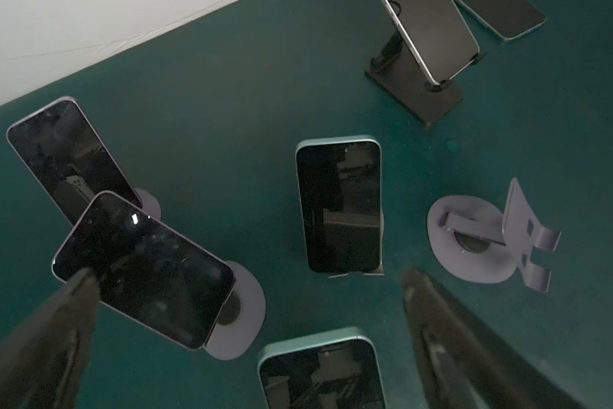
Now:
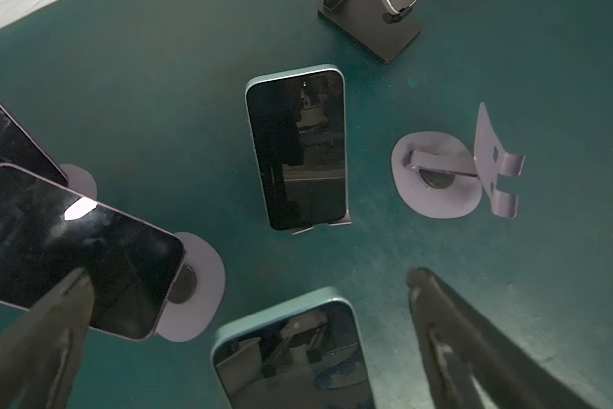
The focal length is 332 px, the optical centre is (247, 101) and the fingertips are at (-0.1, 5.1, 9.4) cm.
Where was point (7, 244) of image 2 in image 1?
[104, 254]
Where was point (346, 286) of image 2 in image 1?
[376, 333]
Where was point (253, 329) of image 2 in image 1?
[287, 354]
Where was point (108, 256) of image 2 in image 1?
[175, 274]
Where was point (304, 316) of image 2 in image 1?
[334, 358]
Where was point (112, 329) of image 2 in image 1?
[174, 337]
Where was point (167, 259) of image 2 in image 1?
[219, 284]
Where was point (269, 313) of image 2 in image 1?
[301, 342]
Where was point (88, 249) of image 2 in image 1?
[160, 266]
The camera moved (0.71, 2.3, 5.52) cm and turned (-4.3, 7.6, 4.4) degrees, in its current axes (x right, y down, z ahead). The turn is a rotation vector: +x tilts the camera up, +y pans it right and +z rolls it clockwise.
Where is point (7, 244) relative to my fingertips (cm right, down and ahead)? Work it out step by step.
In image 1: (104, 254)
Lens distortion: small
Corrected for the turn = (104, 254) rotated by (4.3, -7.6, -4.4) degrees = (66, 246)
Parallax in x = 66 - 7 = 59 px
Pixels from centre = 66 - 247 = -181 px
Depth = (focal length * move right - pixels from centre * move ahead) / parallax = (332 * 0.71 - (-181) * 5.52) / 59 = (235.72 - (-999.12)) / 59 = 1234.84 / 59 = 20.9 cm
Right of the camera: about -15.2 cm
Down from the camera: about 8.5 cm
Offset = (right, down, depth) - fingertips = (-15.2, 8.5, 20.9) - (-0.1, 5.1, 9.4) = (-15.1, 3.4, 11.5) cm
Would closing now pinch that exact spot? no
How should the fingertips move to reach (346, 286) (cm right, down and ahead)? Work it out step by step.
In image 1: (376, 333)
Lens distortion: small
Corrected for the turn = (376, 333) rotated by (4.3, -7.6, -4.4) degrees = (338, 281)
Parallax in x = 338 - 346 = -8 px, too small to triangulate
Estimated depth: about 30.3 cm
Right of the camera: about 9.0 cm
Down from the camera: about 15.8 cm
Offset = (right, down, depth) - fingertips = (9.0, 15.8, 30.3) - (-0.1, 5.1, 9.4) = (9.1, 10.7, 20.9) cm
Would closing now pinch that exact spot? no
